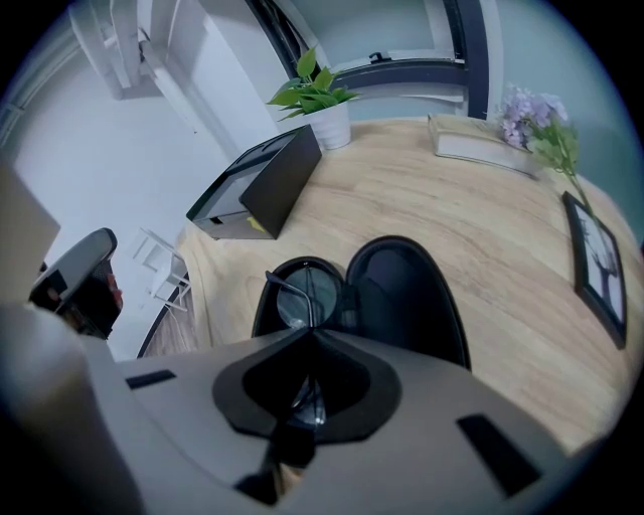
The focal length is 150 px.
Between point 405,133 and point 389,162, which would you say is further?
point 405,133

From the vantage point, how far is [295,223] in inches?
8.76

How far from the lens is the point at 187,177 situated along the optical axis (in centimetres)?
119.7

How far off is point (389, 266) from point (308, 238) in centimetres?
10.7

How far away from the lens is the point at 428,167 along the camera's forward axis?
18.7cm

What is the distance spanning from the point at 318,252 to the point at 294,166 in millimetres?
167

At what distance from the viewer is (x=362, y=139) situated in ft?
1.020

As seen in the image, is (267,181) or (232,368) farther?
(267,181)

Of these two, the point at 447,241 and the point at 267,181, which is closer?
the point at 447,241

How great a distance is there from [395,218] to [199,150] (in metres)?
1.684

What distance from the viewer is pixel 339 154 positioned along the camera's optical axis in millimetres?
299

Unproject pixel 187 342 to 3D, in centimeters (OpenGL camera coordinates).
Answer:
(-127.6, -86.3, -113.8)

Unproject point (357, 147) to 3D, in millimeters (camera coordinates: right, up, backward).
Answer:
(96, 246, -293)

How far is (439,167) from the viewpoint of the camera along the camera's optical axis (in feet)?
0.587

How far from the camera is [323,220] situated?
20.4cm

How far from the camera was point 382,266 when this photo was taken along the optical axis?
132 millimetres

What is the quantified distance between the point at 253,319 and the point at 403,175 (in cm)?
28.6

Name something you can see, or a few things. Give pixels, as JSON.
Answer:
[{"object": "open glasses case", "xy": [409, 293]}, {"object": "counter", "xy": [473, 200]}]
